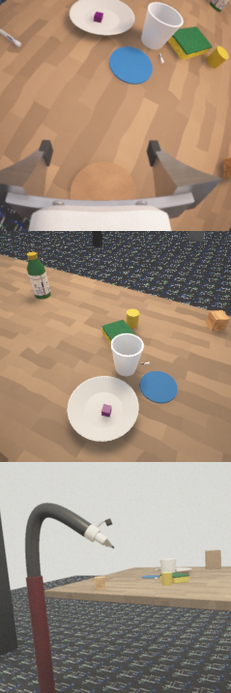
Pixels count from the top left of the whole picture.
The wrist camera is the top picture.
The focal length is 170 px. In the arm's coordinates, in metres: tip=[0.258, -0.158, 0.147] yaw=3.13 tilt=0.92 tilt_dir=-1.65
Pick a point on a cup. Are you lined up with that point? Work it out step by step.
Cup: at (158, 29)
Spot straight below the gripper: (90, 156)
Error right in the picture ≈ 0.115 m
Error up in the picture ≈ 0.213 m
Picture right, in the arm's axes = (cos(yaw), sin(yaw)) = (cos(3.13), sin(3.13)) = (-1.000, 0.012)
Picture up, in the arm's axes = (-sin(yaw), cos(yaw)) = (-0.012, -1.000)
Move = error right × picture right + error up × picture up = 0.115 × (-1.000, 0.012) + 0.213 × (-0.012, -1.000) = (-0.118, -0.212) m
New position = tip + move = (0.258, -0.158) + (-0.118, -0.212) = (0.140, -0.370) m
Distance to move = √((-0.118)² + (-0.212)²) = 0.243 m
Lined up (within 0.02 m)? 0.243 ≥ 0.02, so no
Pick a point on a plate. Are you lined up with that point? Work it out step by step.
Plate: at (110, 20)
Spot straight below the gripper: (90, 156)
Error right in the picture ≈ 0.037 m
Error up in the picture ≈ 0.289 m
Picture right, in the arm's axes = (cos(yaw), sin(yaw)) = (cos(3.13), sin(3.13)) = (-1.000, 0.012)
Picture up, in the arm's axes = (-sin(yaw), cos(yaw)) = (-0.012, -1.000)
Move = error right × picture right + error up × picture up = 0.037 × (-1.000, 0.012) + 0.289 × (-0.012, -1.000) = (-0.040, -0.289) m
New position = tip + move = (0.258, -0.158) + (-0.040, -0.289) = (0.218, -0.447) m
Distance to move = √((-0.040)² + (-0.289)²) = 0.292 m
Lined up (within 0.02 m)? 0.292 ≥ 0.02, so no
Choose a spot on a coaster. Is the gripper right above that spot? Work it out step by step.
Coaster: at (102, 183)
Spot straight below the gripper: (90, 156)
Error right in the picture ≈ 0.018 m
Error up in the picture ≈ -0.042 m
Picture right, in the arm's axes = (cos(yaw), sin(yaw)) = (cos(3.13), sin(3.13)) = (-1.000, 0.012)
Picture up, in the arm's axes = (-sin(yaw), cos(yaw)) = (-0.012, -1.000)
Move = error right × picture right + error up × picture up = 0.018 × (-1.000, 0.012) + (-0.042) × (-0.012, -1.000) = (-0.017, 0.042) m
New position = tip + move = (0.258, -0.158) + (-0.017, 0.042) = (0.241, -0.116) m
Distance to move = √((-0.017)² + 0.042²) = 0.045 m
Lined up (within 0.02 m)? 0.045 ≥ 0.02, so no
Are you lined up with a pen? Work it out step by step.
Pen: at (6, 35)
Spot straight below the gripper: (90, 156)
Error right in the picture ≈ -0.195 m
Error up in the picture ≈ 0.241 m
Picture right, in the arm's axes = (cos(yaw), sin(yaw)) = (cos(3.13), sin(3.13)) = (-1.000, 0.012)
Picture up, in the arm's axes = (-sin(yaw), cos(yaw)) = (-0.012, -1.000)
Move = error right × picture right + error up × picture up = -0.195 × (-1.000, 0.012) + 0.241 × (-0.012, -1.000) = (0.192, -0.243) m
New position = tip + move = (0.258, -0.158) + (0.192, -0.243) = (0.450, -0.401) m
Distance to move = √(0.192² + (-0.243)²) = 0.310 m
Lined up (within 0.02 m)? 0.310 ≥ 0.02, so no
